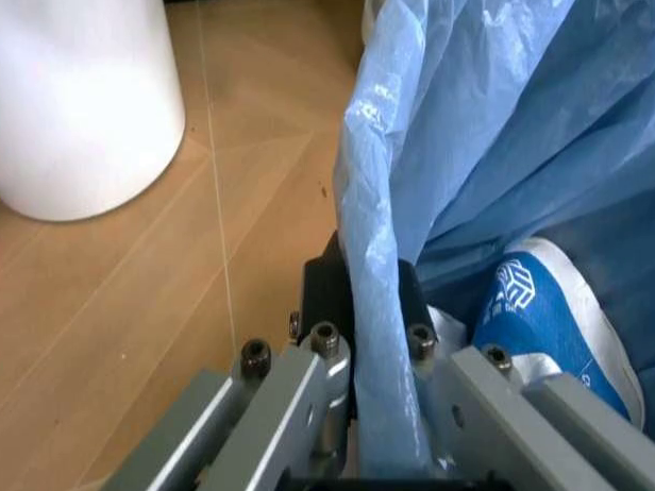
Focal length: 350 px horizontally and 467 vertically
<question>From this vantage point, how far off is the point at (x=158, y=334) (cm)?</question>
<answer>Approx. 50 centimetres.</answer>
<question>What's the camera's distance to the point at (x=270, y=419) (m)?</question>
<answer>Approx. 0.07 metres.</answer>
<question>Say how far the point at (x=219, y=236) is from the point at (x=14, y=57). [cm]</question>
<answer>Approx. 30 centimetres.</answer>
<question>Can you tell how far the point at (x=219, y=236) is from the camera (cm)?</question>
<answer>Approx. 58 centimetres.</answer>
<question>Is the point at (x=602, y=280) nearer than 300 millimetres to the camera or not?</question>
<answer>Yes.</answer>
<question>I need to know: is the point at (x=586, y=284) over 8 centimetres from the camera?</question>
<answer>Yes.</answer>
